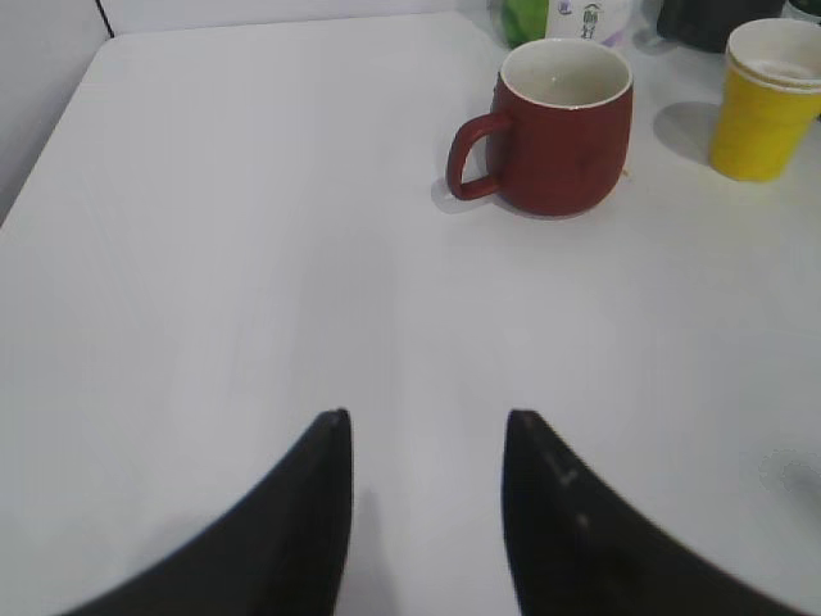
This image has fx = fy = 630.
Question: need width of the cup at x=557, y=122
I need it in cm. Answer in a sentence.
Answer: Edge to edge, the cup at x=557, y=122 spans 8.4 cm.

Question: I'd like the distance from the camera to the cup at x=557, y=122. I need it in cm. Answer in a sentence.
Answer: The cup at x=557, y=122 sits 35.7 cm from the camera.

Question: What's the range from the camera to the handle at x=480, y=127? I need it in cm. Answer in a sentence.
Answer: From the viewpoint of this photo, the handle at x=480, y=127 is 37.7 cm away.

